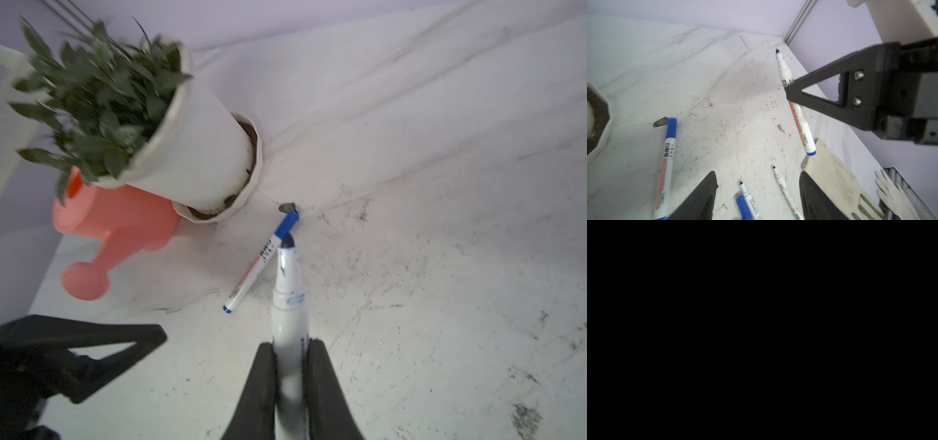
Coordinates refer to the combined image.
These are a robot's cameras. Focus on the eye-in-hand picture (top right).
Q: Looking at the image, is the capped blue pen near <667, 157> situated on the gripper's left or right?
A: Left
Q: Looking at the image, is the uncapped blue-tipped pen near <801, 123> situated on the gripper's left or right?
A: Right
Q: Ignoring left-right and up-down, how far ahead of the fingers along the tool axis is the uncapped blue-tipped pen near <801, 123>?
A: 2.3 inches
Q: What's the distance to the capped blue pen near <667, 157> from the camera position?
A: 7.3 inches
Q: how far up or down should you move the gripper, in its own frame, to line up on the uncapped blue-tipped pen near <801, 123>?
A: 0.3 inches up
